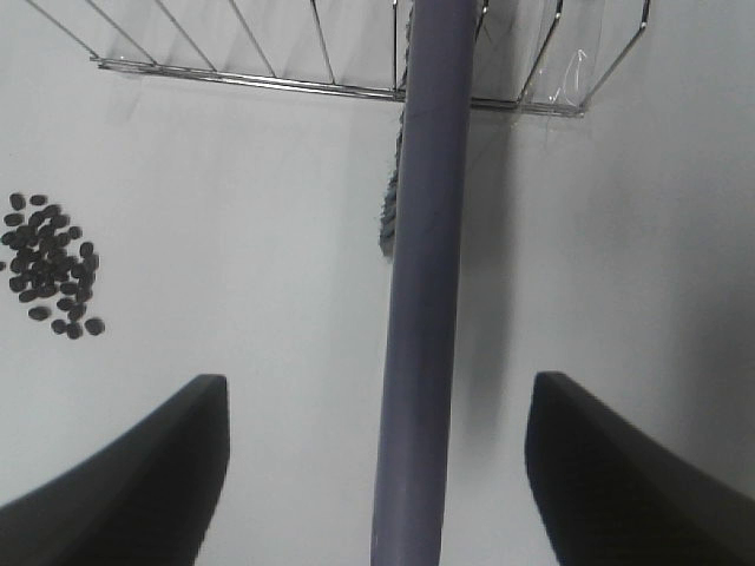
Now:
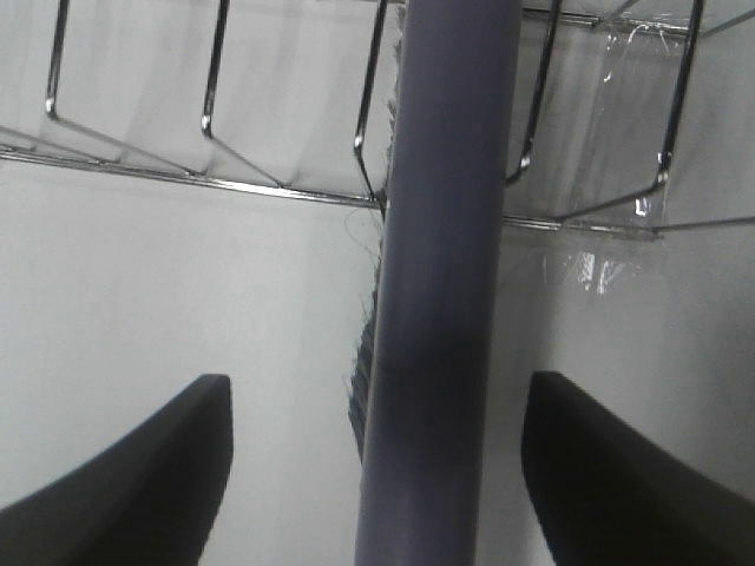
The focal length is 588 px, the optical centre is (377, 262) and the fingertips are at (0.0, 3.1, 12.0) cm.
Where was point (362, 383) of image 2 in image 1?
[388, 222]
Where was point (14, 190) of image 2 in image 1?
[149, 101]
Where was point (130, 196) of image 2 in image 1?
[228, 97]
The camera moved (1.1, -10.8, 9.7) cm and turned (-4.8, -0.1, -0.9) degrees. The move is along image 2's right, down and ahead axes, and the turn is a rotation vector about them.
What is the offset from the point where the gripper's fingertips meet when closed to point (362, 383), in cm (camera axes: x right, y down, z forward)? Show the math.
Match in image 1: (388, 222)
Lens distortion: small
With the camera's turn undone = (388, 222) rotated by (4.8, 0.1, 0.9) degrees = (390, 172)
Shift in y = 172 - 383 = -211 px
Pixels from centre = 172 - 262 = -90 px
Depth = (focal length * move down - pixels from centre * move ahead) / shift = (588 * (-10.8) - (-90) * 9.7) / (-211) = (-6350.4 - (-873)) / (-211) = -5477.4 / (-211) = 26.0 cm
Right of the camera = (x - centre x) * depth / focal length = (362 - 377) * 26.0 / 588 = -0.7 cm
Down from the camera = (y - centre y) * depth / focal length = (383 - 262) * 26.0 / 588 = 5.4 cm
From the fingertips = (right, down, depth) - fingertips = (-0.7, 5.4, 26.0) - (0.0, 3.1, 12.0) = (-0.7, 2.3, 14.0) cm
Is that point where the fingertips would close? no
